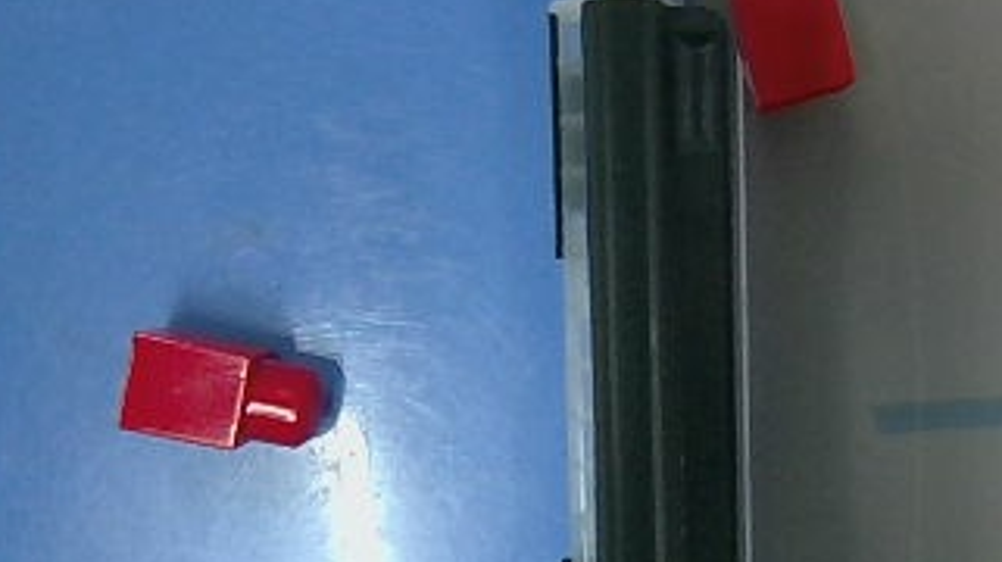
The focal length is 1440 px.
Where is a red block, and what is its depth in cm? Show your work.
Location: (216, 394)
Edges: (129, 379), (323, 411)
Apparent size = √((323 - 129)² + (411 - 379)²) = 197 px
True size ≈ 5.9 cm
Depth = focal length × true size / apparent size = 1440 × 5.9 / 197 = 43.1 cm
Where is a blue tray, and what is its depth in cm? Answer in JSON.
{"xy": [126, 76], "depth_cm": 47.0}
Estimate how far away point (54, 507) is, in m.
0.48
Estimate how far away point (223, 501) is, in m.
0.48
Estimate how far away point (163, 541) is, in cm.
48.3
